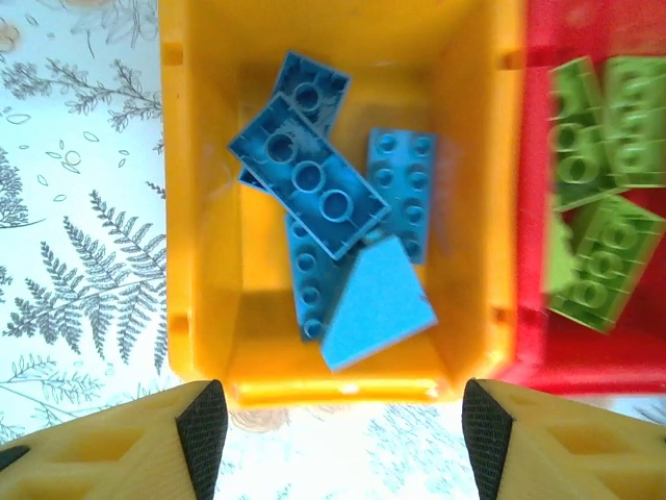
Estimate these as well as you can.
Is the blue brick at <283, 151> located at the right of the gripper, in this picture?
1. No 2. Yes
1
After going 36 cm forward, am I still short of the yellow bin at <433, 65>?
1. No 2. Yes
1
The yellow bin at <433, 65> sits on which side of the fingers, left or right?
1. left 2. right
2
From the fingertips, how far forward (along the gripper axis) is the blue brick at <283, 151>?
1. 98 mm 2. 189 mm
1
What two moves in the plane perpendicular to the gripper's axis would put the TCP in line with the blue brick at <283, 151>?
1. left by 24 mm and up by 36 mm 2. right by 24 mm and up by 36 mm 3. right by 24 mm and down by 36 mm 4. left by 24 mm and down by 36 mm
1
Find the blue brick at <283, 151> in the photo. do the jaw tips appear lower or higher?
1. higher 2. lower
2
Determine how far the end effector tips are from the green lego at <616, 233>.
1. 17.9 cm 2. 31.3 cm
1
